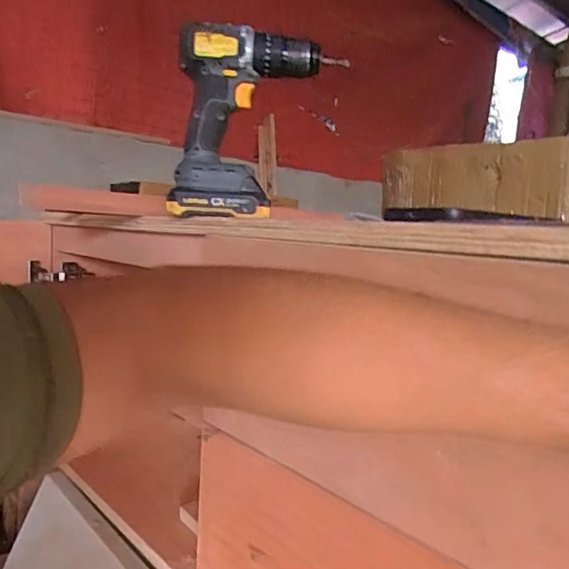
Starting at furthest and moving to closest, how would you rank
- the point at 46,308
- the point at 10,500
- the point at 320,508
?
the point at 10,500, the point at 320,508, the point at 46,308

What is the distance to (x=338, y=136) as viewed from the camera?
8.544ft

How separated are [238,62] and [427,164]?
62.0 centimetres

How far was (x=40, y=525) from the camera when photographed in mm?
916

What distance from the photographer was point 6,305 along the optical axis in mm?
234

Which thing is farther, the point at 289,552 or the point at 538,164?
the point at 538,164

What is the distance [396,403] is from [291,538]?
1.044ft

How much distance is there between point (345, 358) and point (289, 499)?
30.9 centimetres

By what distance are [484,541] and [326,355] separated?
0.21m

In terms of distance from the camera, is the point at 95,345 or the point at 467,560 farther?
the point at 467,560

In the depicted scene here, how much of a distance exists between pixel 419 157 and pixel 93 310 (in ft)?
3.16

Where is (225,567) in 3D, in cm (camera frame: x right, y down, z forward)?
(-6.3, 30.1, 56.8)

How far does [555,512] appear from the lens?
0.31 metres

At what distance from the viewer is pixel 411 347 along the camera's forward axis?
23.8cm

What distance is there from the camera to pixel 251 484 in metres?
0.54

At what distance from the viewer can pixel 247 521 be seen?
0.54 meters

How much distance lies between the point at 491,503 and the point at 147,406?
0.775 feet

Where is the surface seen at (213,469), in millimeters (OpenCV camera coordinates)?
(-77, 199, 575)

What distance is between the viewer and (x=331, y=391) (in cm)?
24.2

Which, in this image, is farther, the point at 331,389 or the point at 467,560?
the point at 467,560

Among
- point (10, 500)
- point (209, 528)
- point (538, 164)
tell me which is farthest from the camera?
point (10, 500)

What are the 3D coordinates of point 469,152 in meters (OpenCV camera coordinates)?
(0.366, -0.260, 1.054)

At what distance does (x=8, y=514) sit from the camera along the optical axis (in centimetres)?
149.8
